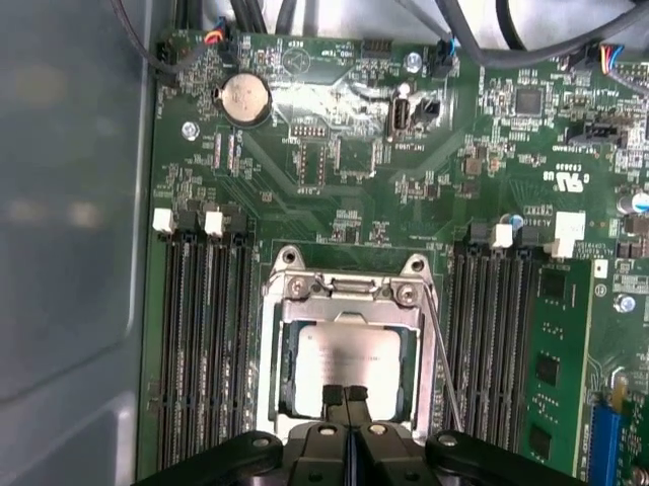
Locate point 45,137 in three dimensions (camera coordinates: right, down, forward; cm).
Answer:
(-7.9, -3.1, 11.3)

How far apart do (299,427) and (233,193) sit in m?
0.100

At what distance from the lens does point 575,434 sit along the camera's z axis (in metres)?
0.144

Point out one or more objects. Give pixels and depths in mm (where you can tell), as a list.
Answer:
- thin wire locking lever (443, 357)
- cpu cover (350, 301): 169 mm

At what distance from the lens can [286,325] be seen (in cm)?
17.4

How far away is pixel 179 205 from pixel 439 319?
0.124 meters

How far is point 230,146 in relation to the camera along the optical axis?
6.88 inches

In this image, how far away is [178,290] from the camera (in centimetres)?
17.4

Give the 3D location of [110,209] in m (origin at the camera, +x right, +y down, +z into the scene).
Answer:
(-0.080, -0.014, 0.150)

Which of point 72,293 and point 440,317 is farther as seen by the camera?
point 440,317

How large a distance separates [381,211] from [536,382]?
0.314 ft

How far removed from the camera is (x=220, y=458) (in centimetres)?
9.5

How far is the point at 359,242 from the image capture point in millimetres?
176

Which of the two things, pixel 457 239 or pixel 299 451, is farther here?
pixel 457 239

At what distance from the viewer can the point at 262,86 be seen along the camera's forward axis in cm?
16.9

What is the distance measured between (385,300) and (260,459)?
0.290 feet

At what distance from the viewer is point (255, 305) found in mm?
174

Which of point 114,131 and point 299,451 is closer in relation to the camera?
point 299,451
